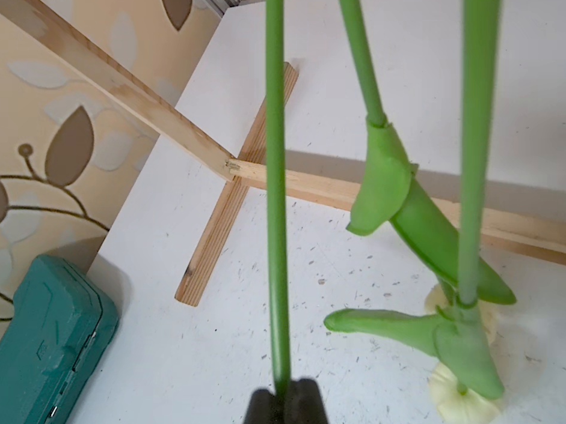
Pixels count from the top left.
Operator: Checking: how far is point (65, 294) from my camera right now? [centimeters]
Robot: 47.9 centimeters
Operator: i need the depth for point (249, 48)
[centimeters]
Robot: 55.6 centimeters
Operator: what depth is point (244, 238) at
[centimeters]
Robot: 41.7 centimeters
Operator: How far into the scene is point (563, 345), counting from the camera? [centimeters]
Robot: 23.6 centimeters
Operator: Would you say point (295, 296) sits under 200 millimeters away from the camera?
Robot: No
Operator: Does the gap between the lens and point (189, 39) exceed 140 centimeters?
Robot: No
